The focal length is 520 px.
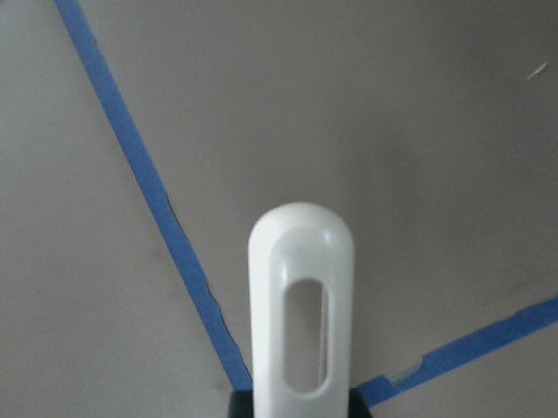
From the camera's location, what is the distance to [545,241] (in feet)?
0.697

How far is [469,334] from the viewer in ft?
0.695

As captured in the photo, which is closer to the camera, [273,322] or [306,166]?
[273,322]

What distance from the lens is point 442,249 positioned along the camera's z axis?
0.709 feet

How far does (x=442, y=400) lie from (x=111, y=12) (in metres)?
0.222

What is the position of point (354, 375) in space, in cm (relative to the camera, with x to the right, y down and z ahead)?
(3.1, 6.9, 21.5)

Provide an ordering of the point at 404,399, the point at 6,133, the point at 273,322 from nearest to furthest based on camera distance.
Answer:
the point at 273,322 < the point at 404,399 < the point at 6,133

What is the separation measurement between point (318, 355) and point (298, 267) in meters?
0.091

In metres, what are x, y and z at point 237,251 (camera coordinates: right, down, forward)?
(-0.018, 0.018, 0.224)

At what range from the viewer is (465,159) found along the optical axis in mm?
219

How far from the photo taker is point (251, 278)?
0.448ft

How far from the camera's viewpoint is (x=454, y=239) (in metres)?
0.216

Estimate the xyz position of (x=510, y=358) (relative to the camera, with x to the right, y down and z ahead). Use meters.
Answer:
(0.092, 0.060, 0.210)

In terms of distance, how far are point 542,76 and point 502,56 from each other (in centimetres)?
1.8

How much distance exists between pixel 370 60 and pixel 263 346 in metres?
0.142

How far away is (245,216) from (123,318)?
0.070 metres

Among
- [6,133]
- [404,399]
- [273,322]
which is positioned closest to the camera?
[273,322]

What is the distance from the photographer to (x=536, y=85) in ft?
0.717

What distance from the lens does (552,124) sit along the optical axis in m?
0.216

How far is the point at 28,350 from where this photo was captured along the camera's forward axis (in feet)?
0.754

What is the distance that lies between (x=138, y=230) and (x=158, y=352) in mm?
54

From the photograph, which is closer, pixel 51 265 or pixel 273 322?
pixel 273 322

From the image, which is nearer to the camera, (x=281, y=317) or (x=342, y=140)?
(x=281, y=317)
